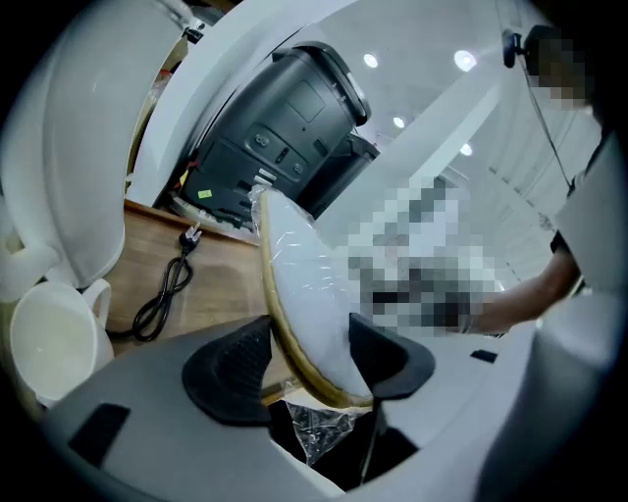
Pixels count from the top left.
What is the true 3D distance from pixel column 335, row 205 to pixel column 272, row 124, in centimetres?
Around 50.5 centimetres

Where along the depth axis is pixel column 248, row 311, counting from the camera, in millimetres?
Around 218 millimetres

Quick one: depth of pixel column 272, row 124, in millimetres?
Around 485 millimetres

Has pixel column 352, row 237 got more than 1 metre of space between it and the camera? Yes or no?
No

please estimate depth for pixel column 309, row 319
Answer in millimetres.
Around 94 millimetres

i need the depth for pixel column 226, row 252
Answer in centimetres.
Around 25.7 centimetres

